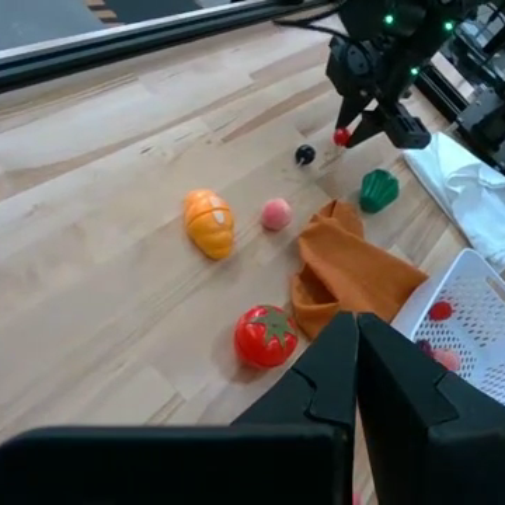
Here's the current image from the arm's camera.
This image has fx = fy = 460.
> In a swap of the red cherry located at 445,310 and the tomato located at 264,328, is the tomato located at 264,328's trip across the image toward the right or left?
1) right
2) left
1)
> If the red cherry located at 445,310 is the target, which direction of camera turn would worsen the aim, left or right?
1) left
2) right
1)
